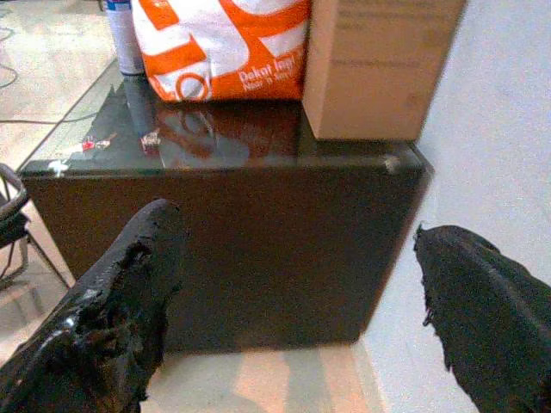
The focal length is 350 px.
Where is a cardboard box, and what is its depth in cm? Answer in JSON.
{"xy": [379, 60], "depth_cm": 46.1}
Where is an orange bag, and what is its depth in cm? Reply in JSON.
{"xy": [225, 43], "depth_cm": 55.0}
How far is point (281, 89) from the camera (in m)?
0.611
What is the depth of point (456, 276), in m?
0.082
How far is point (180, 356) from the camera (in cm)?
83.9
